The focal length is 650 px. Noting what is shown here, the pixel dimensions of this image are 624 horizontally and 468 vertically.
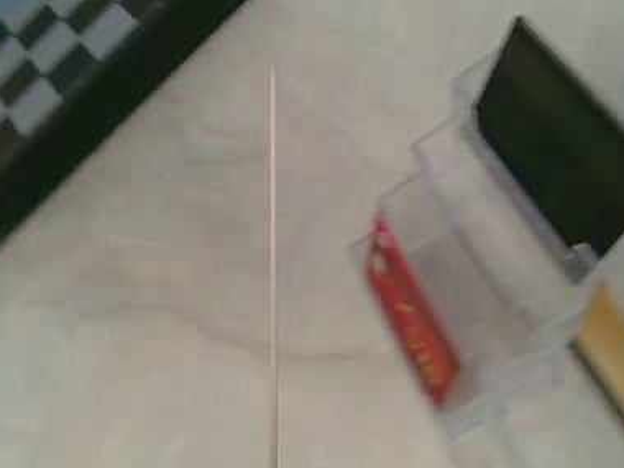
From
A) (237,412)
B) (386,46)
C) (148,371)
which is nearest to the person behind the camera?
(237,412)

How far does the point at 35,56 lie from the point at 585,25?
396 millimetres

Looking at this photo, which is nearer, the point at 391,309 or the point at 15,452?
the point at 391,309

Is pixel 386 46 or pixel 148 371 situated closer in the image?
pixel 148 371

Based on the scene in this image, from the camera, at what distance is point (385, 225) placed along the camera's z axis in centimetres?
30.4

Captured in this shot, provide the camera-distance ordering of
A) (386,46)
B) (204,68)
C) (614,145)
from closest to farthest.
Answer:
(614,145) → (386,46) → (204,68)

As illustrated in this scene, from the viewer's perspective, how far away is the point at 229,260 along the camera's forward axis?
394mm

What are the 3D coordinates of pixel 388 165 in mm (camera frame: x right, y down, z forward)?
(43, -39, 379)

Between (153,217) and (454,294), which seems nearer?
(454,294)

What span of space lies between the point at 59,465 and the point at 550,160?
322 millimetres

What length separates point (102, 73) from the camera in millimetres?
466

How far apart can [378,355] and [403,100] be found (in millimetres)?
157

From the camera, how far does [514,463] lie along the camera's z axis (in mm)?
280

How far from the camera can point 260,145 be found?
427 millimetres

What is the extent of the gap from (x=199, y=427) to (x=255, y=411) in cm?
3.6

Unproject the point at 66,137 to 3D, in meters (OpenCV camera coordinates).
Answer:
(-0.183, -0.072, 0.475)

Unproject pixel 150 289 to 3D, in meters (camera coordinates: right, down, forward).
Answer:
(-0.104, 0.036, 0.408)

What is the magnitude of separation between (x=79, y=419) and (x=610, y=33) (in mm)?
374

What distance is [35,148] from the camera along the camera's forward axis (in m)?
0.467

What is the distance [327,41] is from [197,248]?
164 millimetres

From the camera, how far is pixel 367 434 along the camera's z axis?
12.26 inches

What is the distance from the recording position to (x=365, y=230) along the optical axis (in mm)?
365

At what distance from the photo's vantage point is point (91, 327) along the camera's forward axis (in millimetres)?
415
